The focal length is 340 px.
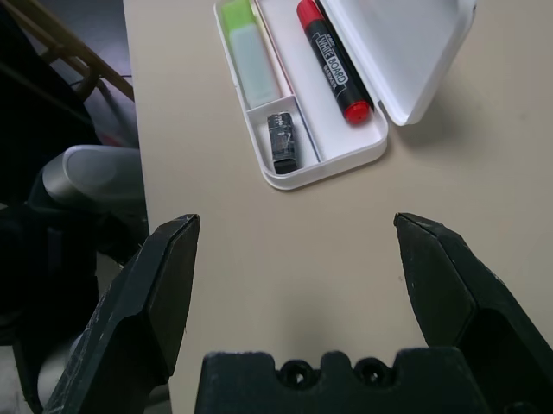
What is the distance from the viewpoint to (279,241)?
0.211 metres

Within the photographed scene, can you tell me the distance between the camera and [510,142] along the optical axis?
0.668ft

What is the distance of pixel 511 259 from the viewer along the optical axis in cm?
17.8

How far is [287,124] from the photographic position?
0.754 ft

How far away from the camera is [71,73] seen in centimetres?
122.9

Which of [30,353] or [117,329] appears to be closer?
[117,329]

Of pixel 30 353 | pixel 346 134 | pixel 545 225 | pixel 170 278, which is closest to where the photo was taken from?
pixel 170 278

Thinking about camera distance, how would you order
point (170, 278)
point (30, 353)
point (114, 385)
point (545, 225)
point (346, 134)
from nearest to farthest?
point (114, 385), point (170, 278), point (545, 225), point (346, 134), point (30, 353)

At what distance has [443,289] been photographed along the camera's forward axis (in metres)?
0.088

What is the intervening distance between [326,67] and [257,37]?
72 mm

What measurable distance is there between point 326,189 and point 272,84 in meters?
0.097

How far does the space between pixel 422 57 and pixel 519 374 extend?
0.507ft

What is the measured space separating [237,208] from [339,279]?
3.16 inches

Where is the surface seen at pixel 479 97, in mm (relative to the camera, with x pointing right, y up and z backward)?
(137, 71, -221)

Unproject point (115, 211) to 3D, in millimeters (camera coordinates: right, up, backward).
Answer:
(-204, -8, -444)

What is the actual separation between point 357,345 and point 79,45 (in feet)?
4.159

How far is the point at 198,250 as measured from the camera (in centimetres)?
22.0

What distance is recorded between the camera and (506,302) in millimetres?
75

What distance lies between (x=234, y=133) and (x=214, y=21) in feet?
0.432

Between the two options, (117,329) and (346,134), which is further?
(346,134)

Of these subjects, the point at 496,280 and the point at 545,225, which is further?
the point at 545,225

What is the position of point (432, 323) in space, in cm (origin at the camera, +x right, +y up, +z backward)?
(4.4, -3.2, -9.3)

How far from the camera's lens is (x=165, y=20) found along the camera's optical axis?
12.88 inches
